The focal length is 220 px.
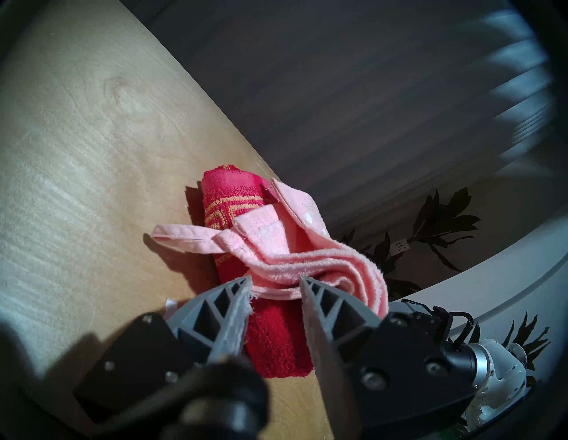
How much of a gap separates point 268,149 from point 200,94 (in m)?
0.739

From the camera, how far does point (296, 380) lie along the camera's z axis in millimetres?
203

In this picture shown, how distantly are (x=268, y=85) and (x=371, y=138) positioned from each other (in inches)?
22.51

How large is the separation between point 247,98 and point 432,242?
53.84 inches

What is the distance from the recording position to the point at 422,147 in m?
1.114

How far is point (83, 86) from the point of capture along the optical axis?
12.6cm

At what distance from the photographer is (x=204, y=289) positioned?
0.158 m

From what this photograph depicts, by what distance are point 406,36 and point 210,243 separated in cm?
109.6

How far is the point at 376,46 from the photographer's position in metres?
0.743

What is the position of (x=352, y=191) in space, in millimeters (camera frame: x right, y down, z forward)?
(437, -165, 1298)

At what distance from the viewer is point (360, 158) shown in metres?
1.131

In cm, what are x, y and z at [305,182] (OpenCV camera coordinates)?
(13.9, -20.3, 120.4)

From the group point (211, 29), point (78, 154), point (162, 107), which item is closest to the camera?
point (78, 154)

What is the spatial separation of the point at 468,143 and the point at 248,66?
1.323 meters

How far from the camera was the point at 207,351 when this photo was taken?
6.6 cm

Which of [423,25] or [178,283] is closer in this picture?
[178,283]

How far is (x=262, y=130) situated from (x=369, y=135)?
1.729 ft

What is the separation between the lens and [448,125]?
1.029m

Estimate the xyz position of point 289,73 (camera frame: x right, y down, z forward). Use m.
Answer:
(0.034, -0.572, 0.799)

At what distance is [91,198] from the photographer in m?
0.110

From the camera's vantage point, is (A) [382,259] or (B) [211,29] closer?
(B) [211,29]

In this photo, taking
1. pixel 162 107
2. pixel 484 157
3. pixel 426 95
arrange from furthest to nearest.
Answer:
pixel 484 157 → pixel 426 95 → pixel 162 107

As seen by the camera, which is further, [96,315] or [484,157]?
[484,157]
